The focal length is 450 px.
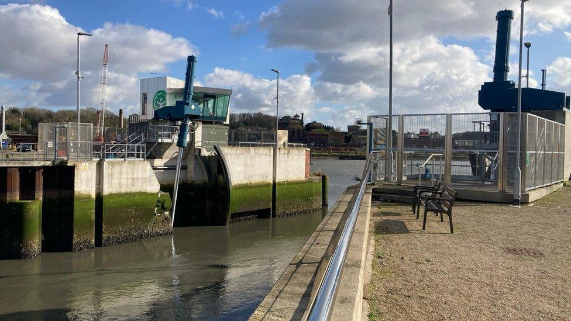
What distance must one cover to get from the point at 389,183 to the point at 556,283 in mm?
9311

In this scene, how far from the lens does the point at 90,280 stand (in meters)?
13.0

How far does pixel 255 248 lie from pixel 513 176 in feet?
31.4

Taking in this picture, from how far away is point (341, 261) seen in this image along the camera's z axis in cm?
282

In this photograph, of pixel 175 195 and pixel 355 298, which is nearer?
pixel 355 298

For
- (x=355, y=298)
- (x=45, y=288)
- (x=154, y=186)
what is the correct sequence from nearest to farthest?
(x=355, y=298)
(x=45, y=288)
(x=154, y=186)

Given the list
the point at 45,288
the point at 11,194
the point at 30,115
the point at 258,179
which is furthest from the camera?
the point at 30,115

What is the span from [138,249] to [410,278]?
13.3 metres

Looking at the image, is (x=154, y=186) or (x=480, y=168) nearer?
(x=480, y=168)

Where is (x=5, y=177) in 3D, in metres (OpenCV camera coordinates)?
(-9.01, 0.55, 14.57)

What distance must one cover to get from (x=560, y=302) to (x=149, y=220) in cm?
1609

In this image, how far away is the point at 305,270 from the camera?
5059mm

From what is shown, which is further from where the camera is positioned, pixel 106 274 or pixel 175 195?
pixel 175 195

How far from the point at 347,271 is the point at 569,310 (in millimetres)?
2260

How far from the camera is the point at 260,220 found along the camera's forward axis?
81.0 feet

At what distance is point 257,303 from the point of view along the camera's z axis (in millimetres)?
10844

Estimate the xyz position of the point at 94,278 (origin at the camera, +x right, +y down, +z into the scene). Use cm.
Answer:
(-560, 346, 1327)

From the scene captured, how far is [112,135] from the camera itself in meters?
25.9

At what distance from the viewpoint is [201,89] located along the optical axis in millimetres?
31016

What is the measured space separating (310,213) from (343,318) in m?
24.4

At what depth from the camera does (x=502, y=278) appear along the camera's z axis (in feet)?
18.4

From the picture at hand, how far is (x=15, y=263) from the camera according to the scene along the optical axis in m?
14.2

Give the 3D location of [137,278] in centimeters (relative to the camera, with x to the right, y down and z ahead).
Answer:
(-441, 350, 1347)
